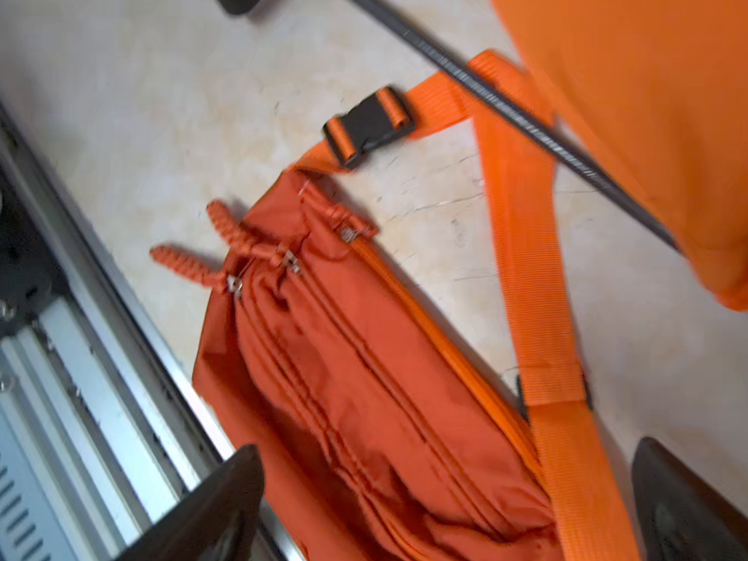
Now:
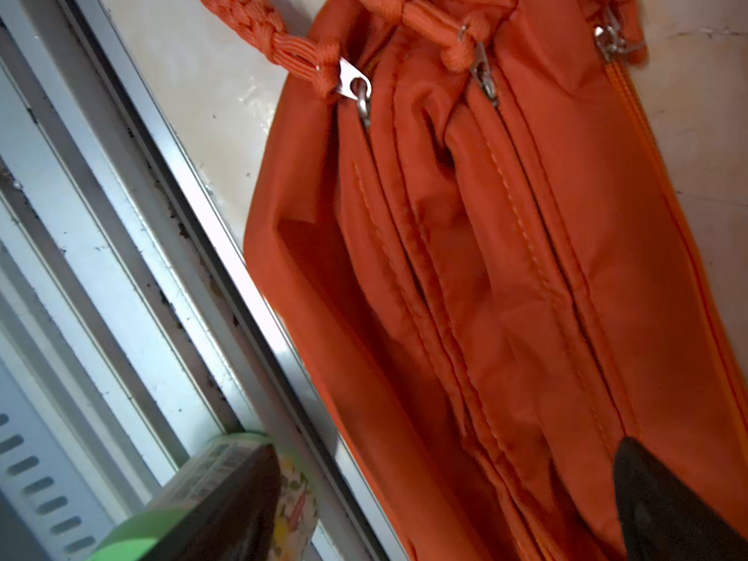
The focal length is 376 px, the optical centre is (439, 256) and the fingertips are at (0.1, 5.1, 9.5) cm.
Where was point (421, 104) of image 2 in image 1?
[263, 283]
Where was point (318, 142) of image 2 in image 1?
[223, 315]
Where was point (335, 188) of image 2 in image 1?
[236, 335]
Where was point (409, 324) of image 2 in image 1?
[284, 396]
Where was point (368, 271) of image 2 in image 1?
[257, 371]
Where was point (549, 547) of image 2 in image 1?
[392, 521]
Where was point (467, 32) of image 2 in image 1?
[281, 250]
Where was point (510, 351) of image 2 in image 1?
[349, 398]
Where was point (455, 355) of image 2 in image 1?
[316, 409]
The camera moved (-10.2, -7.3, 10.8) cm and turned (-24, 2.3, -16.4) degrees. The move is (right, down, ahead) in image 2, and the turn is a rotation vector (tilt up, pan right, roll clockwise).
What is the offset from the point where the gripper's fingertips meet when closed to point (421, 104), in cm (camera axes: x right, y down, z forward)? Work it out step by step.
Match in image 1: (263, 283)
Lens distortion: small
With the camera's turn undone = (263, 283) rotated by (24, -2.3, 16.4) degrees = (251, 60)
Shift in x = 251 - 421 = -170 px
Pixels from centre = 251 - 439 = -188 px
Depth = (focal length * move right - pixels from centre * move ahead) / shift = (376 * (-10.2) - (-188) * 10.8) / (-170) = (-3835.2 - (-2030.4)) / (-170) = -1804.8 / (-170) = 10.6 cm
Right of the camera ≈ -0.5 cm
Down from the camera ≈ -4.0 cm
Offset = (right, down, depth) - fingertips = (-0.5, -4.0, 10.6) - (0.1, 5.1, 9.5) = (-0.6, -9.1, 1.1) cm
If I closed now, would that point be between the fingertips? no
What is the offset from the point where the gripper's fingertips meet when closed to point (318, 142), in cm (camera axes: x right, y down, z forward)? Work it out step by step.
Match in image 1: (223, 315)
Lens distortion: small
With the camera's turn undone = (223, 315) rotated by (24, -2.3, 16.4) degrees = (204, 83)
Shift in x = 204 - 318 = -114 px
Pixels from centre = 204 - 439 = -235 px
Depth = (focal length * move right - pixels from centre * move ahead) / shift = (376 * (-10.2) - (-235) * 10.8) / (-114) = (-3835.2 - (-2538)) / (-114) = -1297.2 / (-114) = 11.4 cm
Right of the camera ≈ -3.7 cm
Down from the camera ≈ -3.2 cm
Offset = (right, down, depth) - fingertips = (-3.7, -3.2, 11.4) - (0.1, 5.1, 9.5) = (-3.8, -8.3, 1.9) cm
If I closed now, would that point be between the fingertips? no
